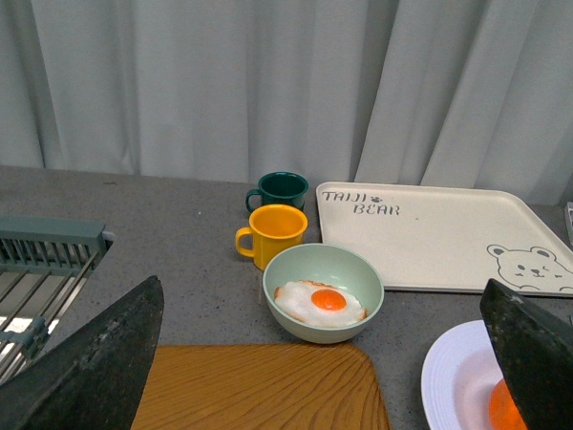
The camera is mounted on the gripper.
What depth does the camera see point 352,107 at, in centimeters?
The camera is 63 centimeters from point 352,107.
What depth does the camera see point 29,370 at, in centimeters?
The camera is 7 centimeters from point 29,370.
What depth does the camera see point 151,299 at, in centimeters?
The camera is 9 centimeters from point 151,299.
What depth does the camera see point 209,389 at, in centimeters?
The camera is 35 centimeters from point 209,389.
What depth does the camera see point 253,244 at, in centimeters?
The camera is 50 centimeters from point 253,244.
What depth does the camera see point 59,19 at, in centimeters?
The camera is 58 centimeters from point 59,19.
